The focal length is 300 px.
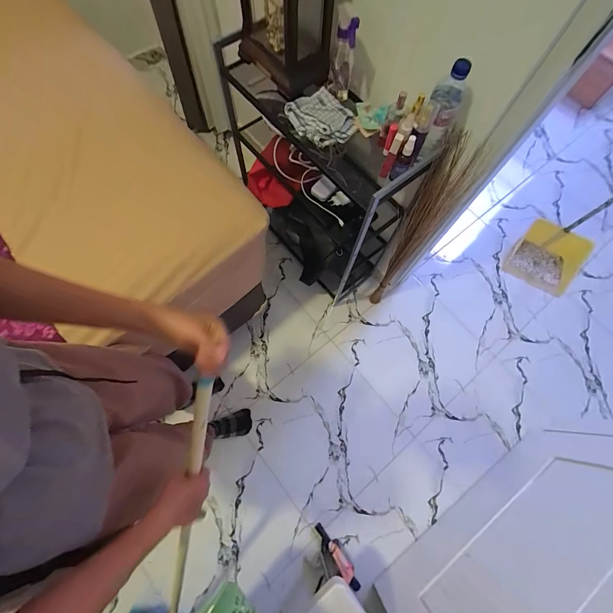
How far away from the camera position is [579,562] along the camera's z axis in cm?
67.0

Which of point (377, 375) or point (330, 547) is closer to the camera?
point (330, 547)

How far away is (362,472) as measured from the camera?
3.686 feet

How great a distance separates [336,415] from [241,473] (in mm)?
408

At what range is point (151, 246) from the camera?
1002 mm

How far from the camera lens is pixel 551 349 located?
129.8cm

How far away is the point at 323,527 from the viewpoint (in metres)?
1.054

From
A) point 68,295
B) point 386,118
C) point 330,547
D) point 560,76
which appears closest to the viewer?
point 68,295

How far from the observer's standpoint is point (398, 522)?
1.070m

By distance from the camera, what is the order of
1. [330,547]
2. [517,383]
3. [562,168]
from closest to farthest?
[330,547] < [517,383] < [562,168]

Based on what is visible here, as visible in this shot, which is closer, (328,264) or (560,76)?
(560,76)

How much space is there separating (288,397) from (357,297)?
521mm

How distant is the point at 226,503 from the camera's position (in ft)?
3.523

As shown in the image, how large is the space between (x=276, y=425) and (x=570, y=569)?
0.872m

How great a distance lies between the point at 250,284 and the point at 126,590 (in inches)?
42.49

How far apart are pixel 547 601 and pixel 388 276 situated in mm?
933

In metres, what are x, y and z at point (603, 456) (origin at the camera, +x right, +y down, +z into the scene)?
(1.013, 0.512, 1.025)

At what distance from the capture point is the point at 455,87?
582 millimetres

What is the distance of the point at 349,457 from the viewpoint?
1137 mm

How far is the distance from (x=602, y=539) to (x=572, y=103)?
2.041 meters

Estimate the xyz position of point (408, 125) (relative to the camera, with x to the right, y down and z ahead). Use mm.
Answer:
(211, -373, 620)

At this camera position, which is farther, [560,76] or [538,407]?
[538,407]

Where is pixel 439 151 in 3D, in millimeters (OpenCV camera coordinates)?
(318, -369, 717)
